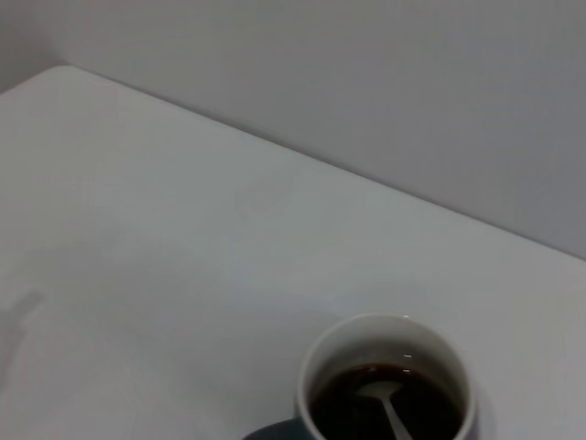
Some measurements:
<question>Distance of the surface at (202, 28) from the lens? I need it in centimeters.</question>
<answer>Looks like 46.9 centimeters.</answer>
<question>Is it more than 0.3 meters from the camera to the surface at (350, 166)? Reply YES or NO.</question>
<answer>YES</answer>
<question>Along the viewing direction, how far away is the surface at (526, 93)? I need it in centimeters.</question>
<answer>Its depth is about 33.5 centimeters.</answer>
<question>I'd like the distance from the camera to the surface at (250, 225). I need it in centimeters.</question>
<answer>45.1 centimeters or so.</answer>
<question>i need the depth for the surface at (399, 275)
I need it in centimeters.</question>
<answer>The camera is 40.1 centimeters from the surface at (399, 275).</answer>
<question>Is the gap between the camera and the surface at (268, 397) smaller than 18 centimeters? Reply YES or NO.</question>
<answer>NO</answer>
